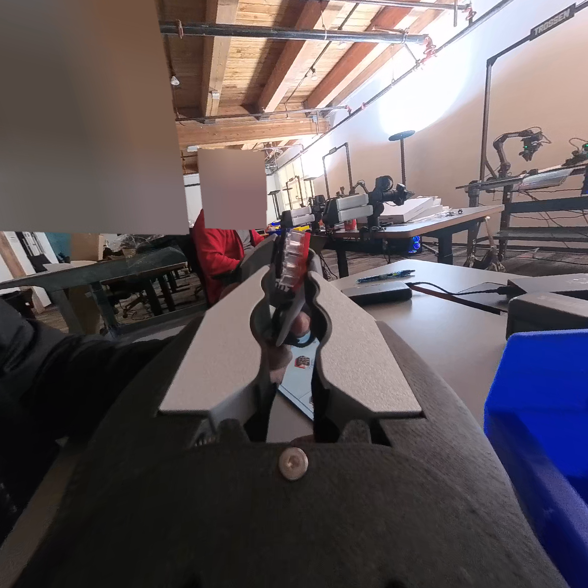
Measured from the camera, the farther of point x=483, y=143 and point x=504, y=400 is point x=483, y=143.
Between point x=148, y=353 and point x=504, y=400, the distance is 0.33 m.
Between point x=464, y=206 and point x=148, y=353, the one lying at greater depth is point x=464, y=206.
